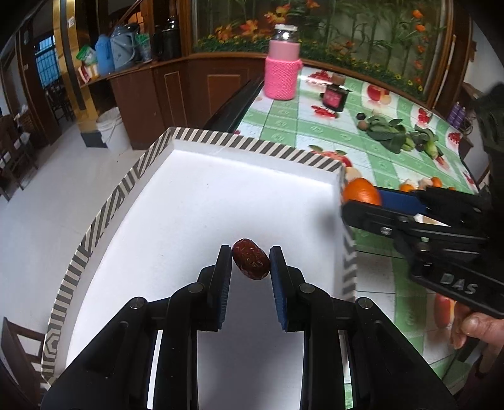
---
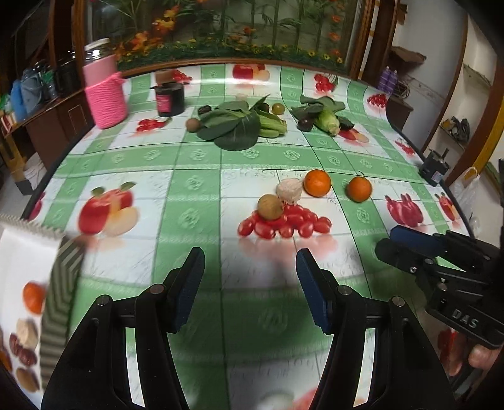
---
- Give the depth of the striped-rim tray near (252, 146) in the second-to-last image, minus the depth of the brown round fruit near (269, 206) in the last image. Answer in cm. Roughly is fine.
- 4 cm.
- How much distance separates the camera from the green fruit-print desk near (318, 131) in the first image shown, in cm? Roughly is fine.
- 33 cm.
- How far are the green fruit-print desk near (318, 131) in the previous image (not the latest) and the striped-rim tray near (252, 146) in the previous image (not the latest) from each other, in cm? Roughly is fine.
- 18 cm.
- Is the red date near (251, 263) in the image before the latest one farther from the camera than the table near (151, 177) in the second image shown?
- No.
